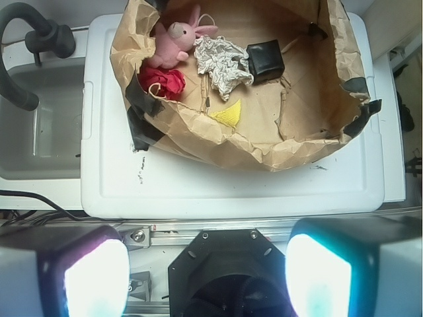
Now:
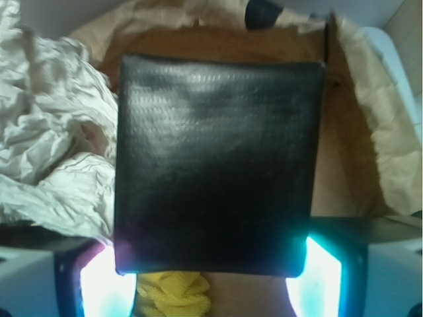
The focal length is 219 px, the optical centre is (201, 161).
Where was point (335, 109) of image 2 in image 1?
[320, 54]
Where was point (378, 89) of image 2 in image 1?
[339, 18]
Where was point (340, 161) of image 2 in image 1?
[318, 89]
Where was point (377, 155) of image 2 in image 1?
[335, 50]
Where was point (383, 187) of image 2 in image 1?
[336, 67]
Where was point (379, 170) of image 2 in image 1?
[335, 58]
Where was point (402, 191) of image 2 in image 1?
[346, 68]
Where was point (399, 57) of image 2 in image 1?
[368, 35]
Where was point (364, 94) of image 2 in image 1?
[332, 19]
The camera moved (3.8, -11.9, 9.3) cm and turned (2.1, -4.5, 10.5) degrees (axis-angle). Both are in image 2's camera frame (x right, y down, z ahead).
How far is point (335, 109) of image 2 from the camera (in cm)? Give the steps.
Same point in image 1: (320, 54)
Lens distortion: too large to triangulate
Depth by eye ≈ 18.3 cm
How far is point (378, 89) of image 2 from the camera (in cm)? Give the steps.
Same point in image 1: (339, 18)
Lens distortion: too large to triangulate
Depth by eye ≈ 9.2 cm
